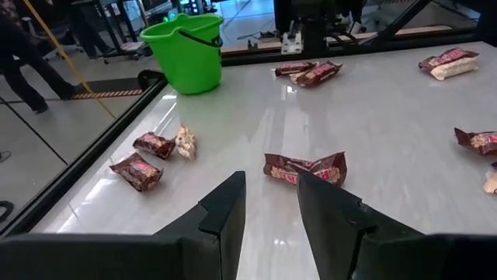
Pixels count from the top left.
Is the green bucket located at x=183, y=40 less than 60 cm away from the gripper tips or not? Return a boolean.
true

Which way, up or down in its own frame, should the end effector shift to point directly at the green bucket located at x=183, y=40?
up

